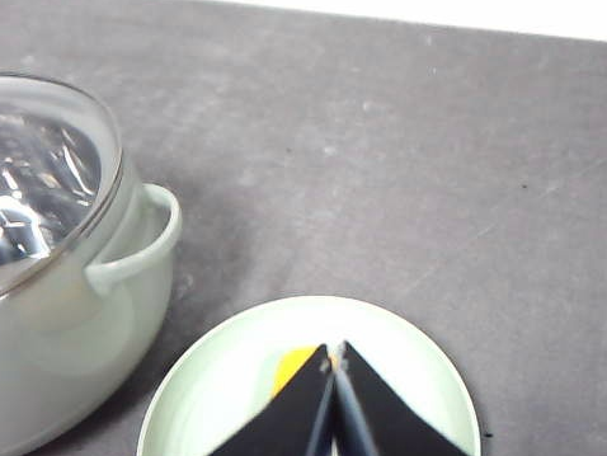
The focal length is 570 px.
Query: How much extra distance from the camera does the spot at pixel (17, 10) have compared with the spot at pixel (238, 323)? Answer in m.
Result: 0.423 m
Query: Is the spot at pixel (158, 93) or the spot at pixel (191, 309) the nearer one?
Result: The spot at pixel (191, 309)
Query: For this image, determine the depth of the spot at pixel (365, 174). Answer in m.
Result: 0.535 m
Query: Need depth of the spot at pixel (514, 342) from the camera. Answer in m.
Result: 0.394 m
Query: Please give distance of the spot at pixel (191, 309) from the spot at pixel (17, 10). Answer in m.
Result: 0.607 m
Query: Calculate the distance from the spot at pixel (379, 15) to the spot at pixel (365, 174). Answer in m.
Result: 0.313 m
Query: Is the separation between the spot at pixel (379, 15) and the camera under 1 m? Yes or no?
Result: Yes
